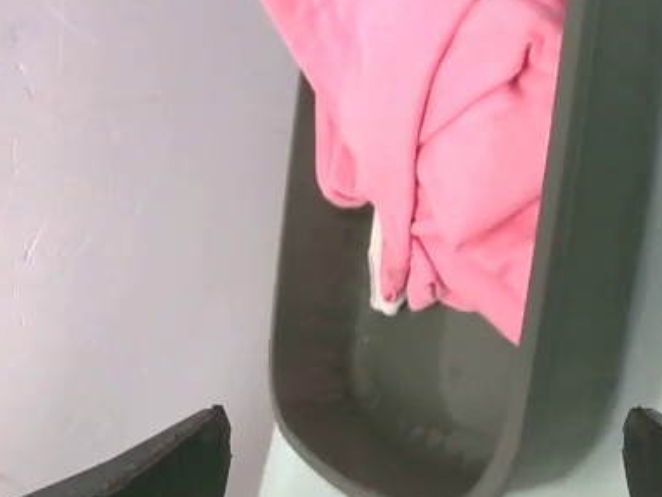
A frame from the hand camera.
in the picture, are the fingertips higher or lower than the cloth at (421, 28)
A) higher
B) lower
B
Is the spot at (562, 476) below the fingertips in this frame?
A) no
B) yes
B
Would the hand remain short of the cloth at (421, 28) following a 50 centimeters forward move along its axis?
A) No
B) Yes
A
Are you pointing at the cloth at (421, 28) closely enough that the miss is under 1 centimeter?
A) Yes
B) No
B
